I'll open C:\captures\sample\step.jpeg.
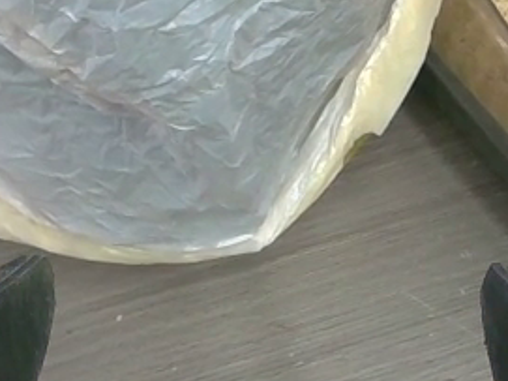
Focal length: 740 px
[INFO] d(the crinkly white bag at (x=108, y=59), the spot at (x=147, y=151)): 6.8 cm
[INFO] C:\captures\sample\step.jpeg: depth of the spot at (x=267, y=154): 30.1 cm
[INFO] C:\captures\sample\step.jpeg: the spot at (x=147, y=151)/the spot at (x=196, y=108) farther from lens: the spot at (x=147, y=151)
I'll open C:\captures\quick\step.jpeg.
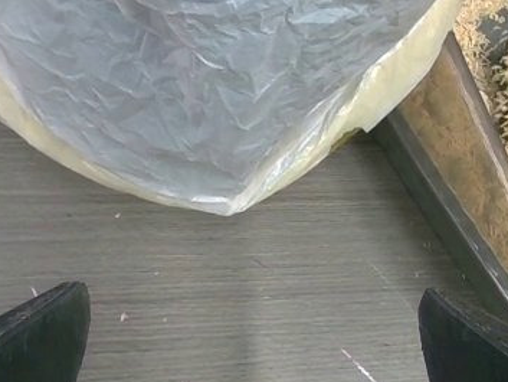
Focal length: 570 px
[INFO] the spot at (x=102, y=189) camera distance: 36.5 cm
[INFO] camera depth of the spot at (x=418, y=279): 37.7 cm
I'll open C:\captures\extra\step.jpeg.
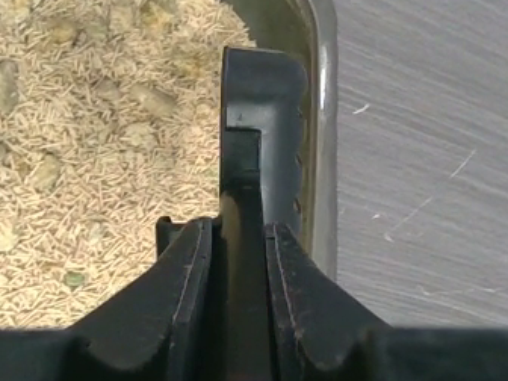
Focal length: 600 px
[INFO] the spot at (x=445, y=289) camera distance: 42.7 cm
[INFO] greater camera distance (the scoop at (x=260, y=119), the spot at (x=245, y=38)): the spot at (x=245, y=38)
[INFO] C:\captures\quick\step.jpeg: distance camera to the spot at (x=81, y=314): 14.2 cm
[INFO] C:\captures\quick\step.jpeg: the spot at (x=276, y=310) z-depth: 35.8 cm
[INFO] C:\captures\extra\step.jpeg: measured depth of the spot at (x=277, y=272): 10.6 cm
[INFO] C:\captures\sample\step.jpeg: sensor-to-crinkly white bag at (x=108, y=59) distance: 22.3 cm
